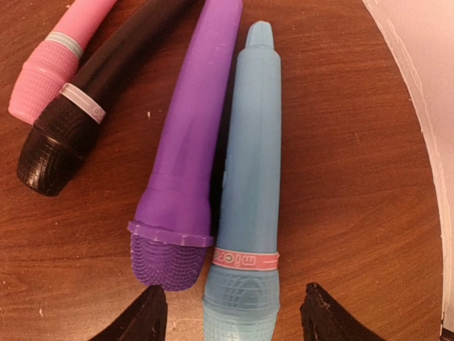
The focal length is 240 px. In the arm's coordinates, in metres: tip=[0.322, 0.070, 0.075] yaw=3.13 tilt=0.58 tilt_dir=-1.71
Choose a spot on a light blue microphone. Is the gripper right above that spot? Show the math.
Light blue microphone: pixel (242, 305)
Where the gripper would land: (230, 280)
Offset right in the image ≈ 0.006 m
Offset up in the image ≈ -0.014 m
Image right, in the arm's axes = (cos(yaw), sin(yaw)) = (cos(3.13), sin(3.13)) = (-1.000, 0.012)
Image up, in the arm's axes = (-sin(yaw), cos(yaw)) = (-0.012, -1.000)
Move = offset right × image right + offset up × image up = 0.006 × (-1.000, 0.012) + (-0.014) × (-0.012, -1.000) = (-0.006, 0.014) m
Target = tip + move = (0.322, 0.070) + (-0.006, 0.014) = (0.316, 0.084) m
Length of the move = √((-0.006)² + 0.014²) = 0.015 m
Lined up (within 0.02 m)? 0.015 < 0.02, so yes
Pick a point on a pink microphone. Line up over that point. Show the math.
Pink microphone: pixel (51, 65)
Where the gripper would land: (230, 280)
Offset right in the image ≈ -0.124 m
Offset up in the image ≈ 0.134 m
Image right, in the arm's axes = (cos(yaw), sin(yaw)) = (cos(3.13), sin(3.13)) = (-1.000, 0.012)
Image up, in the arm's axes = (-sin(yaw), cos(yaw)) = (-0.012, -1.000)
Move = offset right × image right + offset up × image up = -0.124 × (-1.000, 0.012) + 0.134 × (-0.012, -1.000) = (0.122, -0.135) m
Target = tip + move = (0.322, 0.070) + (0.122, -0.135) = (0.444, -0.065) m
Length of the move = √(0.122² + (-0.135)²) = 0.182 m
Already lined up (within 0.02 m)? 0.182 ≥ 0.02, so no
